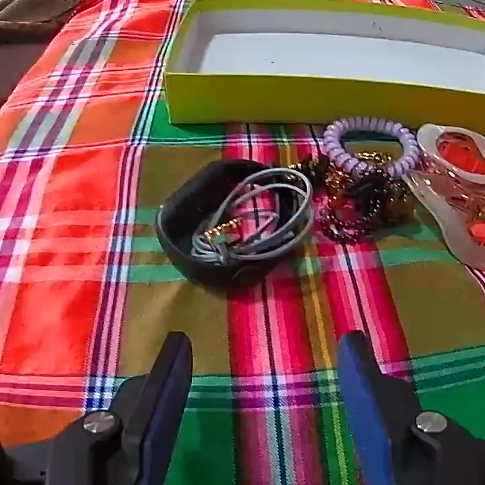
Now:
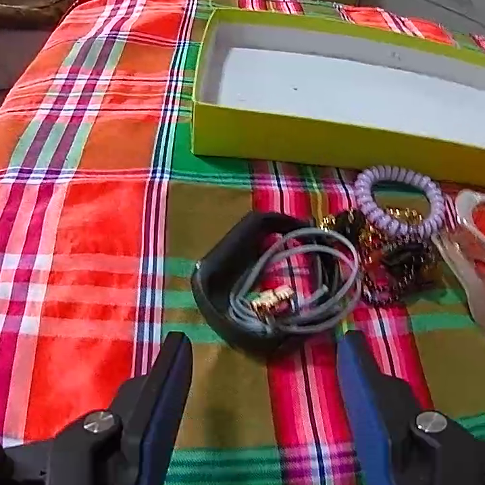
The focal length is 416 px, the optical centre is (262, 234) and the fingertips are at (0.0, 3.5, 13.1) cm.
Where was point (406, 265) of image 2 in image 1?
[371, 199]
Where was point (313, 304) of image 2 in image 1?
[266, 231]
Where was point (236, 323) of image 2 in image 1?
[195, 258]
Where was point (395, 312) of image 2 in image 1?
[363, 247]
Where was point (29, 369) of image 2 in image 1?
[9, 311]
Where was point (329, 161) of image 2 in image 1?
[302, 119]
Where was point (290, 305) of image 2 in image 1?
[242, 234]
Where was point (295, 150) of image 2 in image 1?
[267, 112]
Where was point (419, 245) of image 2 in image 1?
[382, 177]
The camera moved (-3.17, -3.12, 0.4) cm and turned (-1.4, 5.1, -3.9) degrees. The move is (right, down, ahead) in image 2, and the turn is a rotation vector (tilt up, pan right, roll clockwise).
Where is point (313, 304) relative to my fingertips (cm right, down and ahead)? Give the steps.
Same point in image 1: (266, 231)
Lens distortion: small
With the camera's turn undone = (266, 231) rotated by (1.4, -5.1, 3.9) degrees = (229, 220)
Disparity in x = 229 - 313 = -84 px
Pixels from centre = 229 - 262 = -33 px
Depth = (focal length * move right - pixels from centre * move ahead) / disparity = (416 * (-3.17) - (-33) * 0.4) / (-84) = (-1318.72 - (-13.2)) / (-84) = -1305.52 / (-84) = 15.5 cm
Right of the camera = (x - centre x) * depth / focal length = (313 - 262) * 15.5 / 416 = 1.9 cm
Down from the camera = (y - centre y) * depth / focal length = (304 - 234) * 15.5 / 416 = 2.6 cm
Offset = (right, down, depth) - fingertips = (1.9, 2.6, 15.5) - (0.0, 3.5, 13.1) = (1.9, -0.9, 2.4) cm
Between the fingers? no
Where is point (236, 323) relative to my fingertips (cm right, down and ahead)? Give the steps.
Same point in image 1: (195, 258)
Lens distortion: small
With the camera's turn undone = (195, 258) rotated by (1.4, -5.1, 3.9) degrees = (155, 242)
Disparity in x = 155 - 236 = -81 px
Pixels from centre = 155 - 262 = -107 px
Depth = (focal length * move right - pixels from centre * move ahead) / disparity = (416 * (-3.17) - (-107) * 0.4) / (-81) = (-1318.72 - (-42.8)) / (-81) = -1275.92 / (-81) = 15.8 cm
Right of the camera = (x - centre x) * depth / focal length = (236 - 262) * 15.8 / 416 = -1.0 cm
Down from the camera = (y - centre y) * depth / focal length = (323 - 234) * 15.8 / 416 = 3.4 cm
Offset = (right, down, depth) - fingertips = (-1.0, 3.4, 15.8) - (0.0, 3.5, 13.1) = (-1.0, -0.1, 2.7) cm
Between the fingers? no
